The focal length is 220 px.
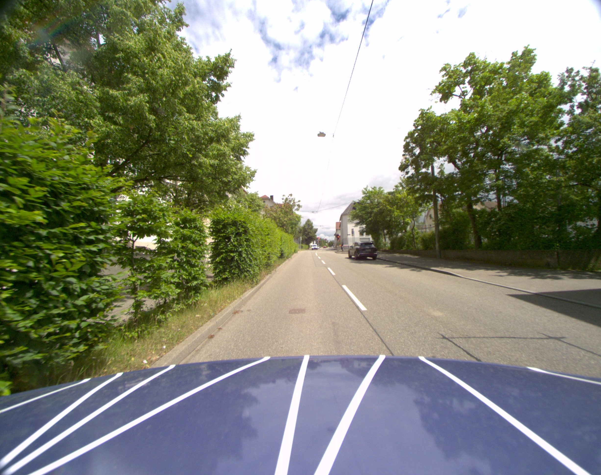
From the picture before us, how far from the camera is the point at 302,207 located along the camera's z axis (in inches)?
925

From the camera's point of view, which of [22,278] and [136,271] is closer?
[22,278]

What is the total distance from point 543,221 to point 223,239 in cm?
1372

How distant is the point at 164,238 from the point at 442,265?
44.6 feet

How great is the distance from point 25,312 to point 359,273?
1062cm

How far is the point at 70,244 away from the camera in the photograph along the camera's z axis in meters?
2.14

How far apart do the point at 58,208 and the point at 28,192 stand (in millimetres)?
314

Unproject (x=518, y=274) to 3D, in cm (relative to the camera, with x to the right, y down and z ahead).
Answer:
(885, 151, 876)

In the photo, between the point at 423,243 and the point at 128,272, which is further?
the point at 423,243

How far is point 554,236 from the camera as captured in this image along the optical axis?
31.5 ft

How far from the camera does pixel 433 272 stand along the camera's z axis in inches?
433

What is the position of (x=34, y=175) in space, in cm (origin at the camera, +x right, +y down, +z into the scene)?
(-214, -50, 189)

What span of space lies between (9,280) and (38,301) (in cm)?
26

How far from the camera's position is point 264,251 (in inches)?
367

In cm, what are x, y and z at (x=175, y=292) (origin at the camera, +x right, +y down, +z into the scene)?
(-242, 108, 440)

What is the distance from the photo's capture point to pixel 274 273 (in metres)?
11.9

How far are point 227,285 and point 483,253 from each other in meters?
14.2

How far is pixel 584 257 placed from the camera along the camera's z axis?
29.1ft

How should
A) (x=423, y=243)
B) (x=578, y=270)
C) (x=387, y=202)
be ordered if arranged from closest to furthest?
(x=578, y=270) < (x=423, y=243) < (x=387, y=202)

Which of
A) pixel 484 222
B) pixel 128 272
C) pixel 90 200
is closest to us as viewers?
pixel 90 200

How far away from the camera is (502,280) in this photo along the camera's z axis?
7944mm

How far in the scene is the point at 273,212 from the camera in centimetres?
2326

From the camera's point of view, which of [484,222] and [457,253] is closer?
[484,222]
